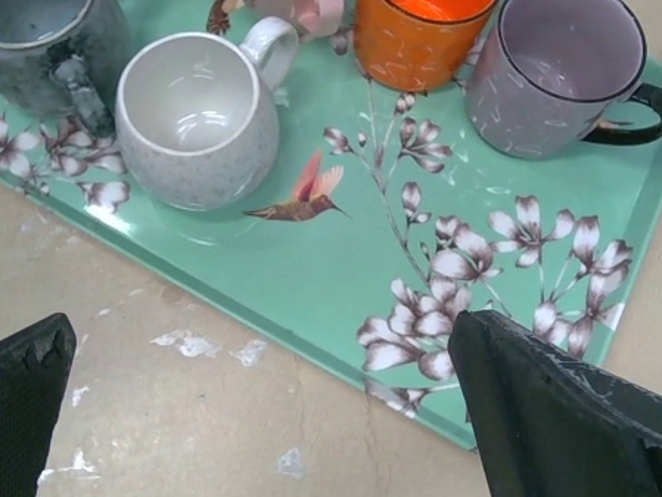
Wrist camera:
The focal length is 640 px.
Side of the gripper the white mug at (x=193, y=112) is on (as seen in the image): left
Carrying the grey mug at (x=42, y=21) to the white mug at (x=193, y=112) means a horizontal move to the right in the frame.
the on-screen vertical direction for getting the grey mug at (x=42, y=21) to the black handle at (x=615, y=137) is down
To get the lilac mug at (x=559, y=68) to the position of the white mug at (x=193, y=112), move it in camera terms 0.24 metres to the left, 0.04 metres down and 0.04 metres back.
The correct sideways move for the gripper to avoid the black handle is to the left.
